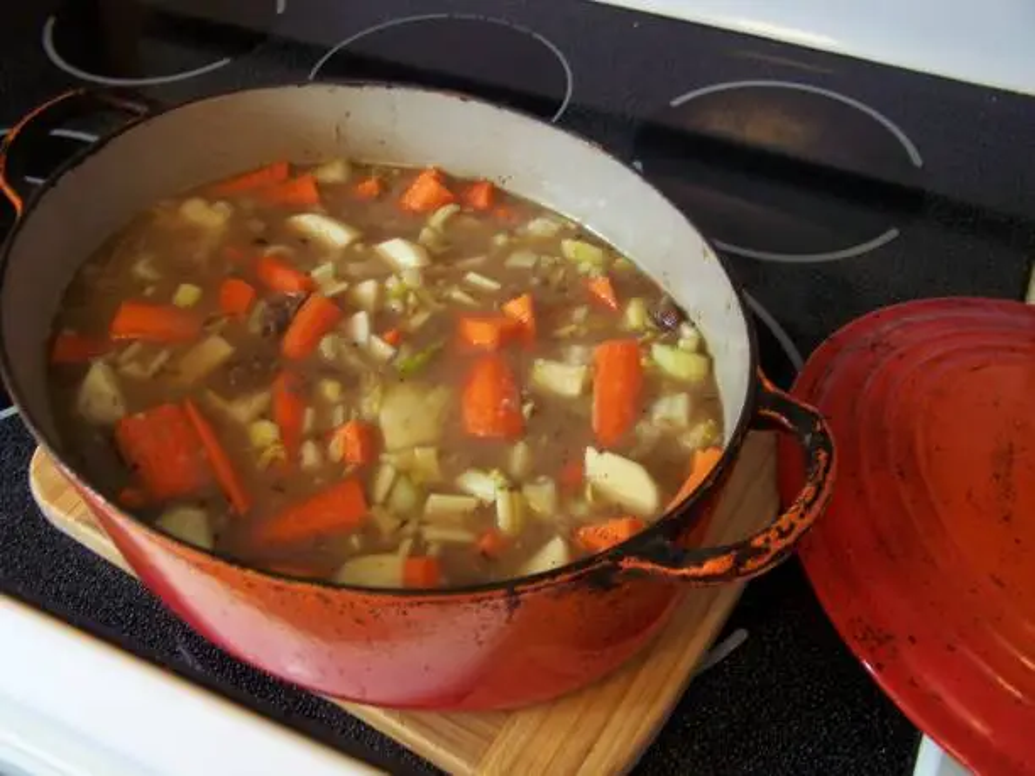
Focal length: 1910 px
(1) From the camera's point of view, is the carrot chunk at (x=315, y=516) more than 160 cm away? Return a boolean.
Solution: false
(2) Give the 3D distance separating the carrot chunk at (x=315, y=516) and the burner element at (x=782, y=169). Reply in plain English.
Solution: The burner element at (x=782, y=169) lies at a distance from the carrot chunk at (x=315, y=516) of about 37.9 cm.
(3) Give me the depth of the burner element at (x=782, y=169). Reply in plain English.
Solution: From the viewpoint of this photo, the burner element at (x=782, y=169) is 105.8 cm away.
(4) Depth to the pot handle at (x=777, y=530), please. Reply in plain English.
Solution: The scene depth at the pot handle at (x=777, y=530) is 72.6 cm.
